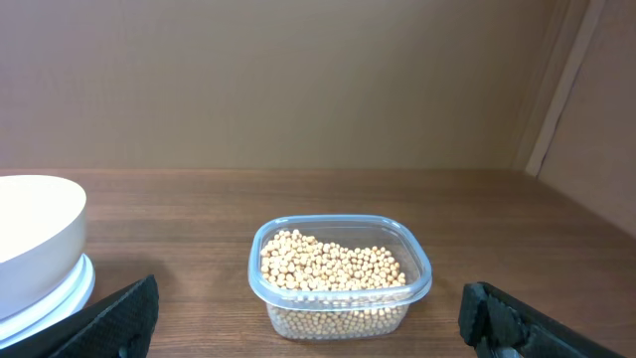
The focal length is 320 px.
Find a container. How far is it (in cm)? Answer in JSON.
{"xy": [312, 314], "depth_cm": 26.3}
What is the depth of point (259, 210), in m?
0.494
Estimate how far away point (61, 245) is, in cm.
26.2
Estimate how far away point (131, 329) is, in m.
0.081
